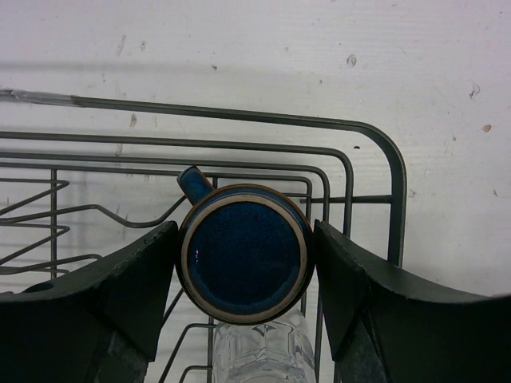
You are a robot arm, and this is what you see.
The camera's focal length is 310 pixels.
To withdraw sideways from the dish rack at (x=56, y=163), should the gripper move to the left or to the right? Right
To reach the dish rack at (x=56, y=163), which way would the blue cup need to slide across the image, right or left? Left
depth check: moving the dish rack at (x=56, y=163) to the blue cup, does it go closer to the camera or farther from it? Closer
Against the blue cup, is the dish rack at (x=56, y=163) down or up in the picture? Up
